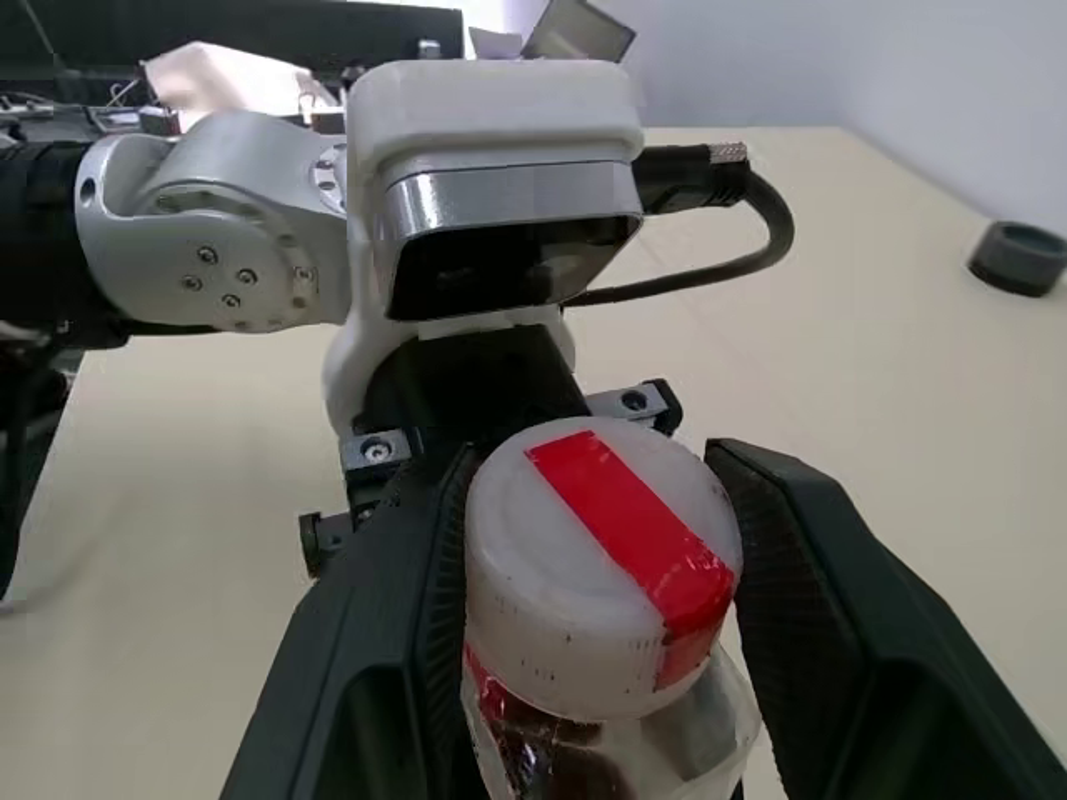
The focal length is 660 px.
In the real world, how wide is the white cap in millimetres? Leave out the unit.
34
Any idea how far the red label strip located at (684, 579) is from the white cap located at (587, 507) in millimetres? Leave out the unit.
16
